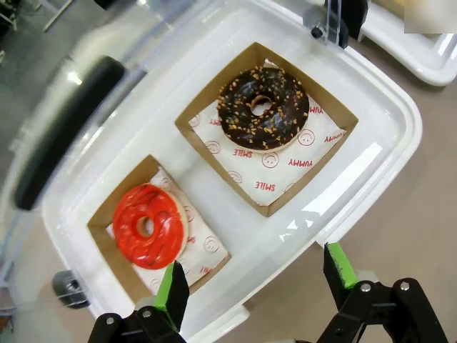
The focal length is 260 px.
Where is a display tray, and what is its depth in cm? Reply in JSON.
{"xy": [207, 39], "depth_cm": 30.4}
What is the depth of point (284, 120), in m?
0.235
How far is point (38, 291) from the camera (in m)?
0.338
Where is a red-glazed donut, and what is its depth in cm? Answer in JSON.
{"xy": [154, 251], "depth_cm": 25.5}
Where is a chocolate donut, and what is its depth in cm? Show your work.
Location: (268, 131)
Edges: (218, 103), (307, 114)
Span in the image = √((307 - 218)² + (114 - 103)²) = 90 px
Actual span ≈ 8.9 cm
Depth = focal length × actual span / span in the image = 260 × 8.9 / 90 = 25.7 cm
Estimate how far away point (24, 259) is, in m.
0.354
